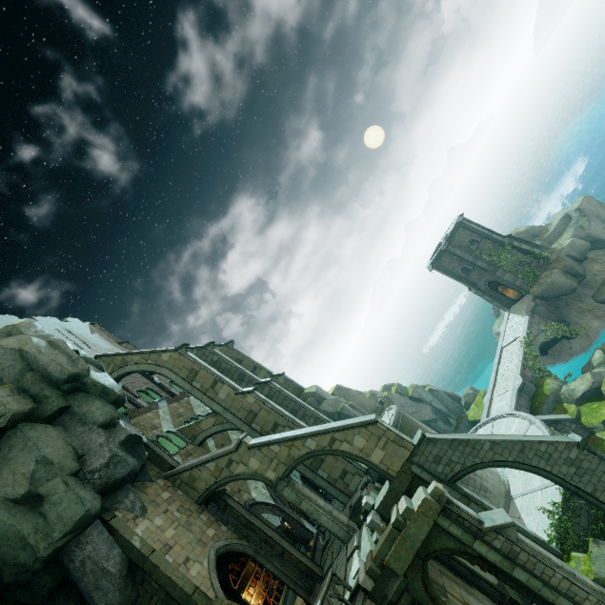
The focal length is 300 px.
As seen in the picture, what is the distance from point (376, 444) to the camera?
51.6 feet

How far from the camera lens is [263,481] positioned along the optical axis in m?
16.7

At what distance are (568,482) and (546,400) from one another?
33.5 ft

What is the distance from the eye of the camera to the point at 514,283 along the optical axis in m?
31.8

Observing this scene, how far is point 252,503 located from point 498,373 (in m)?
24.3

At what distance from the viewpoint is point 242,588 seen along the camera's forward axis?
59.7 feet

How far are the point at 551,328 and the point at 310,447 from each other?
26.1 m

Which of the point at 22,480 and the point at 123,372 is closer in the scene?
the point at 22,480

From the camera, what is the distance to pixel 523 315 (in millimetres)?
29956

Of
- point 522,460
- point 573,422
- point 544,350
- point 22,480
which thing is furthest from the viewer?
point 544,350

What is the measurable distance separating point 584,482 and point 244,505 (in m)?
17.8

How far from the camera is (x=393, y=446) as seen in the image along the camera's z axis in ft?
51.1

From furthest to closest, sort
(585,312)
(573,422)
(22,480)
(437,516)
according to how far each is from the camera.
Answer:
(585,312) → (573,422) → (22,480) → (437,516)

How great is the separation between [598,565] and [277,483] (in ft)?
46.5

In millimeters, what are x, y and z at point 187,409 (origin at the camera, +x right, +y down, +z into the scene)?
(-9760, 9051, 25769)

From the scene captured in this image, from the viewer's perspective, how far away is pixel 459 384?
206ft

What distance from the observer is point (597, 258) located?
96.4ft

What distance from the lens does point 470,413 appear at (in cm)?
2962

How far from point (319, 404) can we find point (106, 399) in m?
17.1

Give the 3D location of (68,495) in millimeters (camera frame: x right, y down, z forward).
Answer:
(-10077, 8325, 13091)

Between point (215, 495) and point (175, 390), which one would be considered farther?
point (175, 390)

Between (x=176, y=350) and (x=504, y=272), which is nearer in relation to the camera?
(x=176, y=350)

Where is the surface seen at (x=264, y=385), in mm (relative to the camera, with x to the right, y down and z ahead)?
(-3224, 7016, 25688)
